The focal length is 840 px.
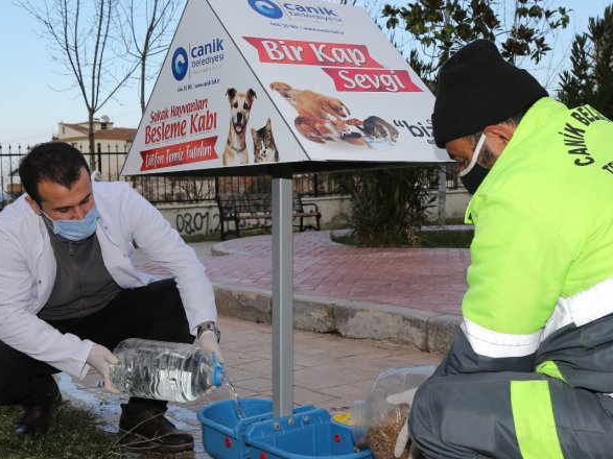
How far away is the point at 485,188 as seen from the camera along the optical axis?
209 cm

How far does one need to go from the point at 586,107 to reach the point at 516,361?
2.34 ft

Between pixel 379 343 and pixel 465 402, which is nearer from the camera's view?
pixel 465 402

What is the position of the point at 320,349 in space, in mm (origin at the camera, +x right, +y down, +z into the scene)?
(96, 853, 5945)

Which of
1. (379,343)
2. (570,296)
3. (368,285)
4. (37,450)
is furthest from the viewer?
(368,285)

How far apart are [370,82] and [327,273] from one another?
6.02 meters

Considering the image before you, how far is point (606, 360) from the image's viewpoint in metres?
2.03

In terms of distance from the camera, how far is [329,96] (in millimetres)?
3001

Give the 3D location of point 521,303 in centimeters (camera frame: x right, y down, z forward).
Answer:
(51, 17, 199)

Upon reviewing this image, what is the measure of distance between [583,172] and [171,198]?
668 inches

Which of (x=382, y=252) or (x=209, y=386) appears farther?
(x=382, y=252)

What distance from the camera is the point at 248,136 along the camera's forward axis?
298cm

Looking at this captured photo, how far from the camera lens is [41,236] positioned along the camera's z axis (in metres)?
3.52

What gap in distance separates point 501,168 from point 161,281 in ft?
7.36

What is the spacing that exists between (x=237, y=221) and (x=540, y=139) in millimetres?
15302

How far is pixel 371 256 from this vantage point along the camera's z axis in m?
11.0

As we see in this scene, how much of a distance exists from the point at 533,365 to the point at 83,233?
6.83 feet

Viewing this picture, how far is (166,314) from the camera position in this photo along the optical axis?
383cm

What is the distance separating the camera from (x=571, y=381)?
212 centimetres

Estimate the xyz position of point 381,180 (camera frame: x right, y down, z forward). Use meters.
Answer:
(1.09, -0.70, 12.12)

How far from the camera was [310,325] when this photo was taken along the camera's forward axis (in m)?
6.64

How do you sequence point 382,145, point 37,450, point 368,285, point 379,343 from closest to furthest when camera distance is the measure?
point 382,145 < point 37,450 < point 379,343 < point 368,285

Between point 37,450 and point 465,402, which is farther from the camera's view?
point 37,450
